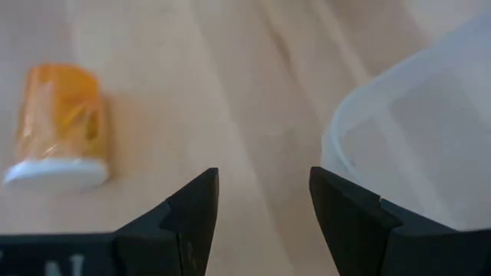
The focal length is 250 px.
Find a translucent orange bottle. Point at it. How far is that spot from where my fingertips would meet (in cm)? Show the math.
Where the fingertips would meet: pixel (268, 181), depth: about 10.9 cm
Translucent orange bottle: pixel (62, 136), depth: about 13.5 cm
Forward = object depth - fingertip depth = 13.5 - 10.9 = 2.6 cm
Right of the fingertips: about -11.1 cm
Down from the fingertips: about -2.0 cm
Straight-line distance = sqrt(forward^2 + right^2 + down^2) = sqrt(2.6^2 + (-11.1)^2 + (-2.0)^2) = 11.6 cm
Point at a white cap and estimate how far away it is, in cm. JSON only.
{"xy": [57, 175], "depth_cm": 13.8}
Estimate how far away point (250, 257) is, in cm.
14.4
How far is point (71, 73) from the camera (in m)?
0.151
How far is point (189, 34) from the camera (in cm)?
18.4
